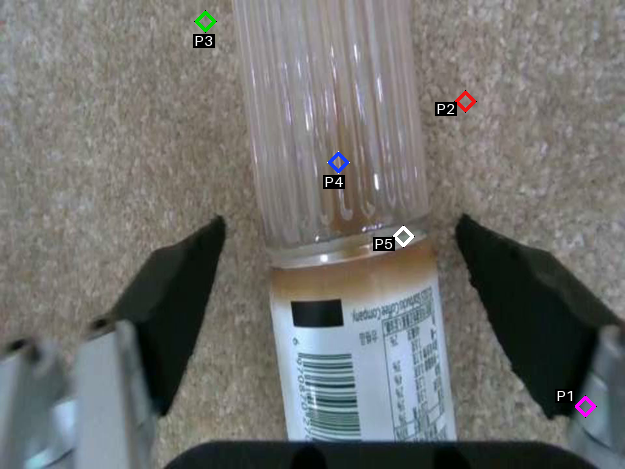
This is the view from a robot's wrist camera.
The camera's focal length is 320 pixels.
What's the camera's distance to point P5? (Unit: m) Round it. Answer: 0.09 m
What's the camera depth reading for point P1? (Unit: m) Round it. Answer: 0.07 m
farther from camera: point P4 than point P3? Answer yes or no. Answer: no
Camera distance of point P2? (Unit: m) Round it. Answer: 0.12 m
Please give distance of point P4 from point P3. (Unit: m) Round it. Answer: 0.10 m
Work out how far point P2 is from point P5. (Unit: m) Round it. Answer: 0.06 m
